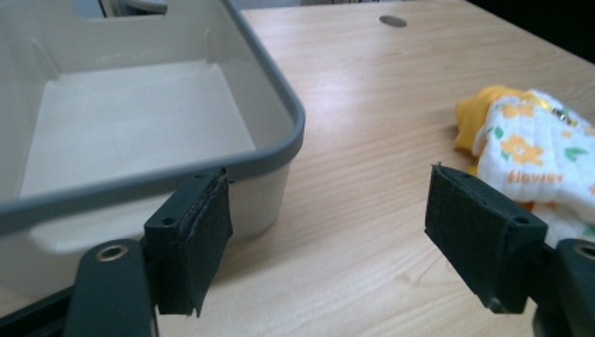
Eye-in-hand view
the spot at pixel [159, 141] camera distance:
27.4 cm
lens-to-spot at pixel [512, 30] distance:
55.4 cm
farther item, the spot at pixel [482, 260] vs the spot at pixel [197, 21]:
the spot at pixel [197, 21]
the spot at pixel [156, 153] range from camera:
26.4 cm
